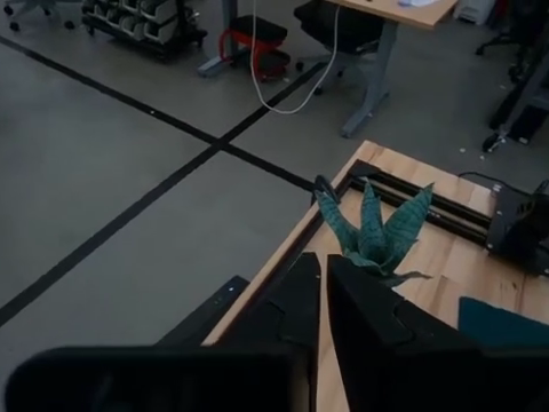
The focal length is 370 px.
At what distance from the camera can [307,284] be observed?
0.083 meters

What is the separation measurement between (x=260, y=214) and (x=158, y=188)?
0.576 m

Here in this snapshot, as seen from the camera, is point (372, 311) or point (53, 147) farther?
point (53, 147)

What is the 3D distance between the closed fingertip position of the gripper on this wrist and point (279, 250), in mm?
602

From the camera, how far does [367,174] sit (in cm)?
84.8

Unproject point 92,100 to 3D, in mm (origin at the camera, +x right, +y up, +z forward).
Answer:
(-1248, 725, 2583)

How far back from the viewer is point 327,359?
1.883 feet

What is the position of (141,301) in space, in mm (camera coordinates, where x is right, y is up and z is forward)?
(-550, -396, 1549)

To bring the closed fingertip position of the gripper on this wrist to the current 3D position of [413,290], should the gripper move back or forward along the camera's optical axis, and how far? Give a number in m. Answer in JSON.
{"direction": "forward", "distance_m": 0.558}

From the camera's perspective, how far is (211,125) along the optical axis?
244.6 centimetres

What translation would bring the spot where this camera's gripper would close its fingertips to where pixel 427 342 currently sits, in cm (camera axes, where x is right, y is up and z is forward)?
(0.9, -0.1, -5.2)

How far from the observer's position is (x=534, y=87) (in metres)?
2.140

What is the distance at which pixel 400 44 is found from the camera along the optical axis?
3.543 meters

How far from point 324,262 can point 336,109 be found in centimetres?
214.4

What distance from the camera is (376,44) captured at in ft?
8.278

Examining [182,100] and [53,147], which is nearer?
[53,147]

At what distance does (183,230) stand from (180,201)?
19.7cm

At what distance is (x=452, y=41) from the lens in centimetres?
366.5

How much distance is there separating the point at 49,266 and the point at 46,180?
0.595 m

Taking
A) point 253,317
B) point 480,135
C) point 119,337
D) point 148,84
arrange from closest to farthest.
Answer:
point 253,317 < point 119,337 < point 480,135 < point 148,84

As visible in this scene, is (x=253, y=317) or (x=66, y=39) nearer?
(x=253, y=317)

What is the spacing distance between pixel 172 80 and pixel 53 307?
6.171 feet

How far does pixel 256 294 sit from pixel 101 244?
134.2cm

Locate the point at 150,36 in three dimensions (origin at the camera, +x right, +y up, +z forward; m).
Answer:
(-0.964, 1.322, 2.921)

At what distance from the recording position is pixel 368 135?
2.458 metres

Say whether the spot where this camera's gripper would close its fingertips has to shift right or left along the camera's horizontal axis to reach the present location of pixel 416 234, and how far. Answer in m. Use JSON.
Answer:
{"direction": "right", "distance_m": 0.190}

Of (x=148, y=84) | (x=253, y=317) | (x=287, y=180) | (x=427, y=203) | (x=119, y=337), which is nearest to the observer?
(x=253, y=317)
